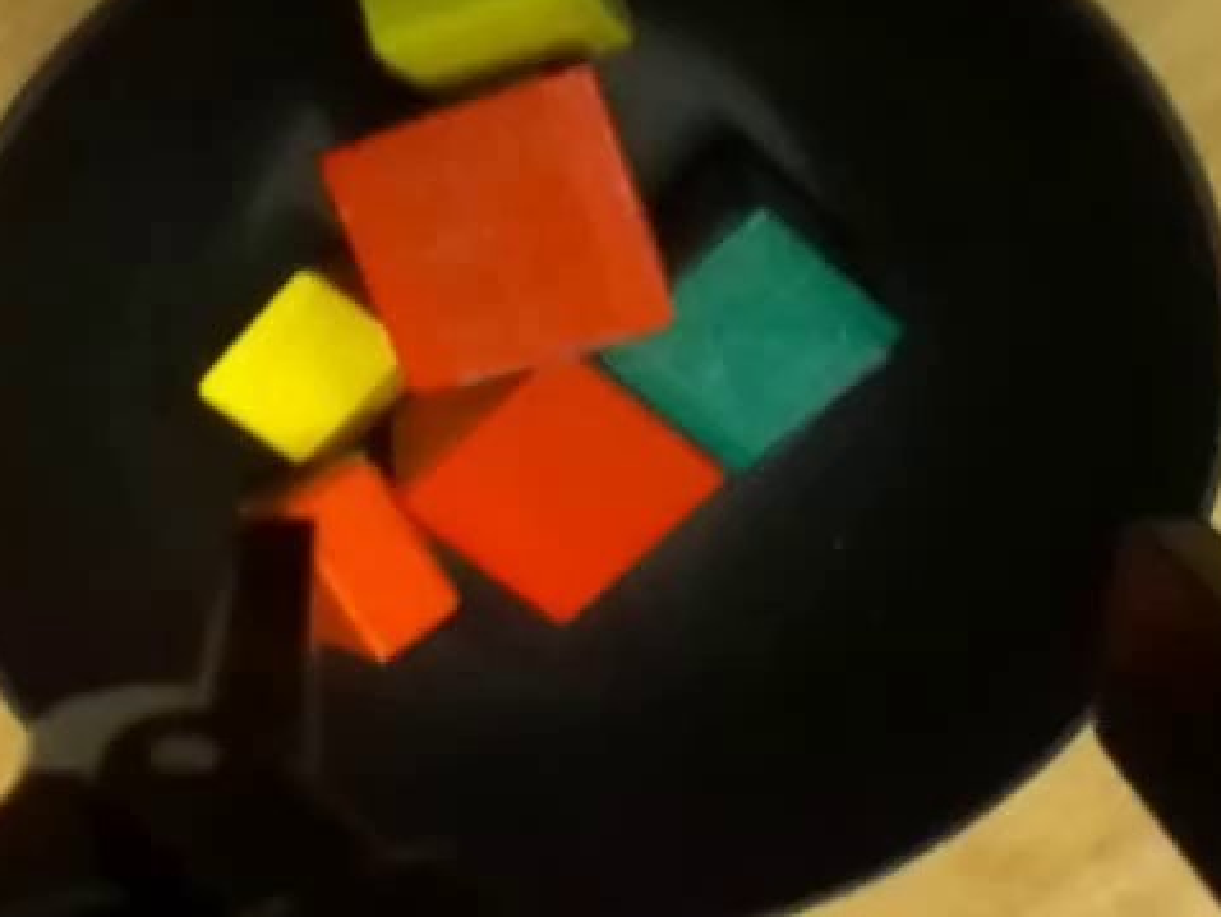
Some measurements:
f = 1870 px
The red block at <491, 213> sits twenty-five centimetres from the camera.
To fit around the red block at <491, 213>, the fingers should spread four centimetres.
